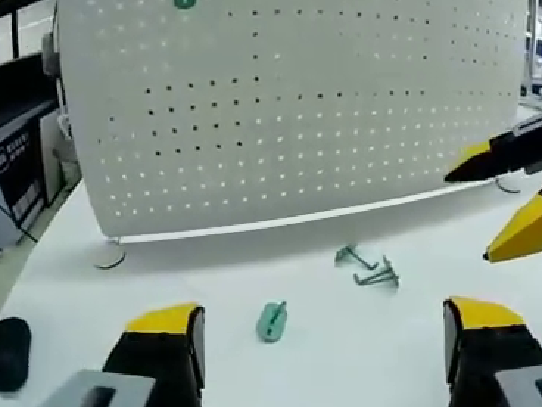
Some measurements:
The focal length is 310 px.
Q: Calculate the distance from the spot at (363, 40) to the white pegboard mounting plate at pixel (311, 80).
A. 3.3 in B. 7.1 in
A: A. 3.3 in
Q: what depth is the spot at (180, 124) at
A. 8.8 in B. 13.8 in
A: B. 13.8 in
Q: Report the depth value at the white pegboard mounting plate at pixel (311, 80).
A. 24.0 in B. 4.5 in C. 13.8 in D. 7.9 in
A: C. 13.8 in
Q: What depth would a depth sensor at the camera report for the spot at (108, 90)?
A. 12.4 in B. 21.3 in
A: A. 12.4 in
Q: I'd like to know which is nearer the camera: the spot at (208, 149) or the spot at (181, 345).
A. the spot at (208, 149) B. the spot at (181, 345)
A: B. the spot at (181, 345)
